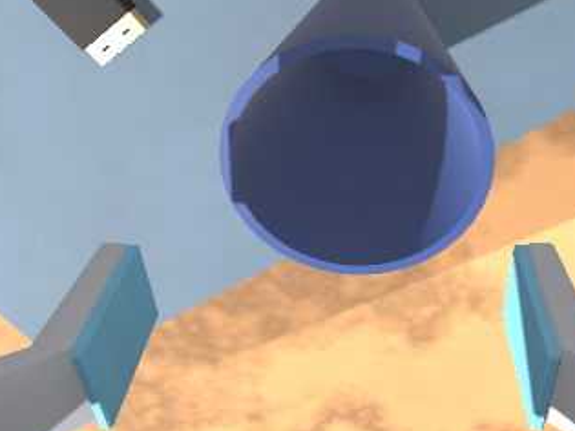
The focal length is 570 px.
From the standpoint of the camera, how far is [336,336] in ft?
1.070

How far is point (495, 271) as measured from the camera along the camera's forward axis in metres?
0.285

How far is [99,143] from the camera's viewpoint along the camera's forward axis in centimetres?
27.5

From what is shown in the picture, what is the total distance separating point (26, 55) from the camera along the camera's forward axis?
25.5cm

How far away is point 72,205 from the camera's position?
0.298 meters

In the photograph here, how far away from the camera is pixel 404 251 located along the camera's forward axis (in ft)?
0.490

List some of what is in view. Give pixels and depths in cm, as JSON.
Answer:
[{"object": "cup", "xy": [358, 137], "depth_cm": 19.7}]
